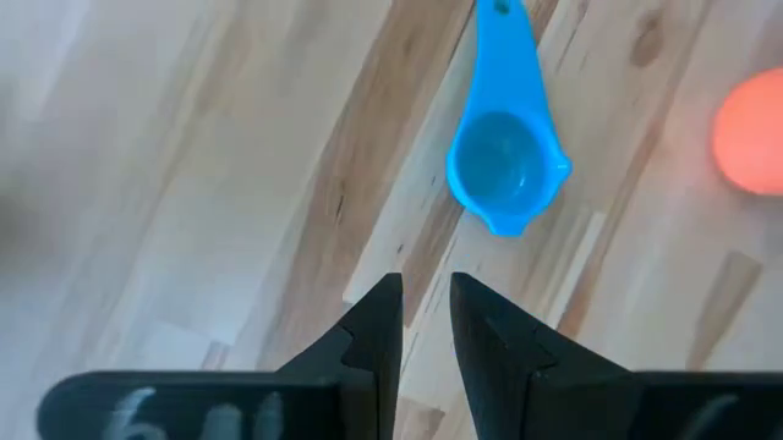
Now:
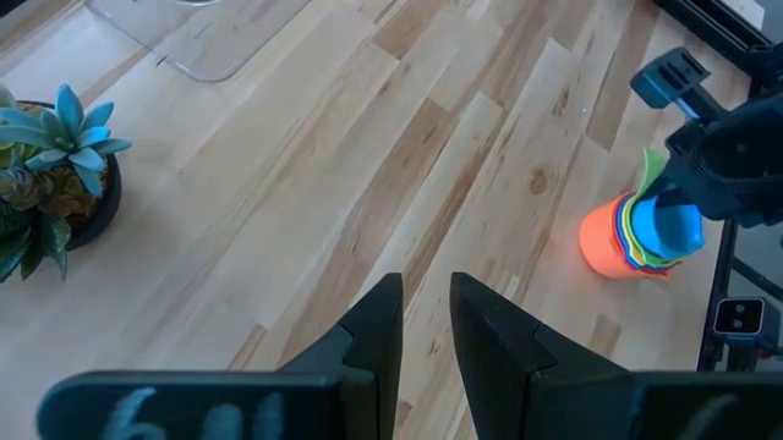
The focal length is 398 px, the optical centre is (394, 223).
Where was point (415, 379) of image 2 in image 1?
[448, 379]
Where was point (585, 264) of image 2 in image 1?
[718, 175]
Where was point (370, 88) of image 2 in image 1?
out of view
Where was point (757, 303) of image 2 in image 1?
out of view
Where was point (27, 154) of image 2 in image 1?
out of view
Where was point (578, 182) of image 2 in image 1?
[722, 27]
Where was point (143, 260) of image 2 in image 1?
[28, 276]
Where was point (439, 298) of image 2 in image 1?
[479, 264]
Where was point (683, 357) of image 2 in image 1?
out of view
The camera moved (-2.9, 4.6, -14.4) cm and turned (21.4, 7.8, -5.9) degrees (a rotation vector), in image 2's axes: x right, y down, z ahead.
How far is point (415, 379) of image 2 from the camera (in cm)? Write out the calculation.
Match in image 1: (448, 379)
Lens distortion: small
With the camera's turn undone = (448, 379) rotated by (-21.4, -7.8, 5.9) degrees = (370, 593)
Shift in y = 593 - 379 = 214 px
Pixels from centre = 593 - 223 = 370 px
Depth = (focal length * move down - pixels from centre * move ahead) / shift = (398 * 4.6 - 370 * (-14.4)) / 214 = (1830.8 - (-5328)) / 214 = 7158.8 / 214 = 33.5 cm
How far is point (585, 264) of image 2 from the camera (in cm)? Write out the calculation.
Match in image 1: (718, 175)
Lens distortion: small
With the camera's turn undone = (718, 175) rotated by (-21.4, -7.8, 5.9) degrees = (642, 353)
Shift in y = 353 - 264 = 89 px
Pixels from centre = 353 - 223 = 130 px
Depth = (focal length * move down - pixels from centre * move ahead) / shift = (398 * 4.6 - 130 * (-14.4)) / 89 = (1830.8 - (-1872)) / 89 = 3702.8 / 89 = 41.6 cm
